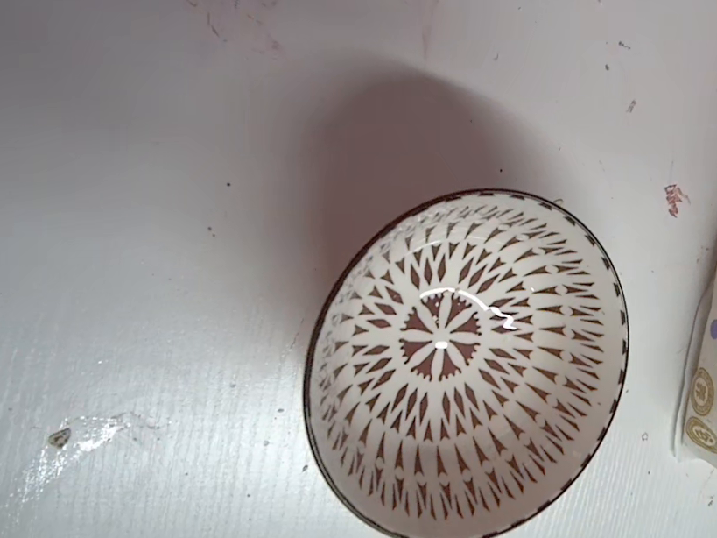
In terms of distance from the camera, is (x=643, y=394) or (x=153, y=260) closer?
(x=153, y=260)

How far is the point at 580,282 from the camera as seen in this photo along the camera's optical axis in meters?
0.21

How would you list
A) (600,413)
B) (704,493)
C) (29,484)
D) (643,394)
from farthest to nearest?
(704,493), (643,394), (29,484), (600,413)

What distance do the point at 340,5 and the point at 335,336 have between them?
0.11 metres

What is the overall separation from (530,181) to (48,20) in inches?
6.48

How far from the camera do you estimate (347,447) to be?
20.3 centimetres

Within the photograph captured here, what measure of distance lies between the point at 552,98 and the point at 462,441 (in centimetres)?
13.9

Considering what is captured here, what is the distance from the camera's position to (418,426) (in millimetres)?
231

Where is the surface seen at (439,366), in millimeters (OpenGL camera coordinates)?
(33, -36, -236)

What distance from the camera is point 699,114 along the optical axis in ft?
0.84

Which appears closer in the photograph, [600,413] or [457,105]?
[600,413]

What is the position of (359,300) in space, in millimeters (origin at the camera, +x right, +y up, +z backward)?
(2, -11, -214)

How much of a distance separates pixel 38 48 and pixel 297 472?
15.4 centimetres

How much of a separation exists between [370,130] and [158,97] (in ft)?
0.22

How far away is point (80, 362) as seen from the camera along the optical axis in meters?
0.23

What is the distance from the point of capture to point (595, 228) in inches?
10.11

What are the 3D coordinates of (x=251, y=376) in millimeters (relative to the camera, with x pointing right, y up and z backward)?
(-35, -37, -237)

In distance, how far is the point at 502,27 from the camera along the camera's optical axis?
233 millimetres

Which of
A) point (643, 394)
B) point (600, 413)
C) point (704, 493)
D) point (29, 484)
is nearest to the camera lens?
point (600, 413)

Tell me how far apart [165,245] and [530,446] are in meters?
0.14

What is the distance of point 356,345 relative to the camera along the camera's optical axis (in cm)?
21.9

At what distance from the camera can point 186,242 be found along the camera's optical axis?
225 mm

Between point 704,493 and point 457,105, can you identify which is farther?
point 704,493
